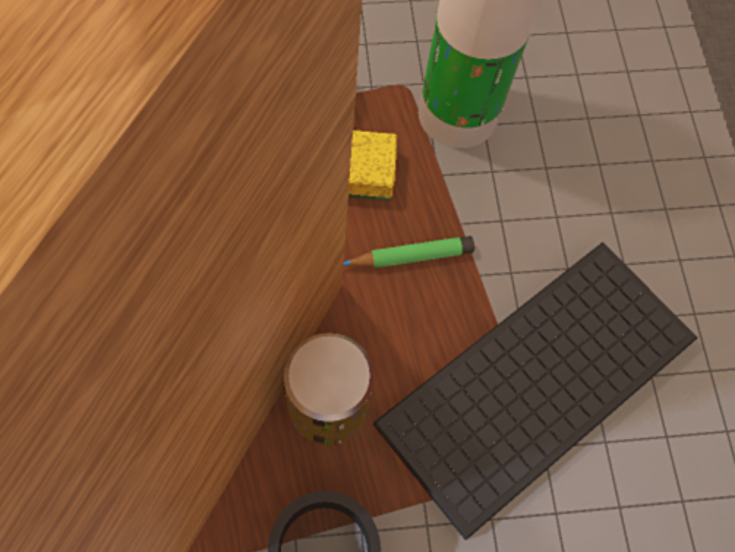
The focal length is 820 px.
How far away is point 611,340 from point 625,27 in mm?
397

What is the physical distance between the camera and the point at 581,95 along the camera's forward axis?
920 millimetres

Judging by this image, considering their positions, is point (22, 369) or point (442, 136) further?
point (442, 136)

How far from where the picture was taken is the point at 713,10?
2.081 meters

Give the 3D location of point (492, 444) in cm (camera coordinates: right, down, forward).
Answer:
(11.4, 15.3, 75.1)

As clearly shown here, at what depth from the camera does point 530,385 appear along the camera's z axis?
77.4 centimetres

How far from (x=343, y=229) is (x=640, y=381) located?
1.068ft

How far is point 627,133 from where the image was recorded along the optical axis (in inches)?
35.58

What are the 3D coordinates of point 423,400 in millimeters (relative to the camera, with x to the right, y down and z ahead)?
(52, 115, 760)

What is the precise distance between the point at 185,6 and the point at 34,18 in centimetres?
5.1

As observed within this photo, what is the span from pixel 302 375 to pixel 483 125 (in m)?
0.348

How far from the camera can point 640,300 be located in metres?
0.810

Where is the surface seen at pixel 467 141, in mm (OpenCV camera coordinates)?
(107, -144, 873)

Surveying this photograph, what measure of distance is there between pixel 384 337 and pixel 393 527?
177mm

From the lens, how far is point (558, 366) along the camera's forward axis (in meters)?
0.780

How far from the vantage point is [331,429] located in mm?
690

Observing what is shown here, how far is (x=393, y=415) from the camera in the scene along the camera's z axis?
0.756 meters

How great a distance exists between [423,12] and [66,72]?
0.744 meters

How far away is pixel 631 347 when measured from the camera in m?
0.791
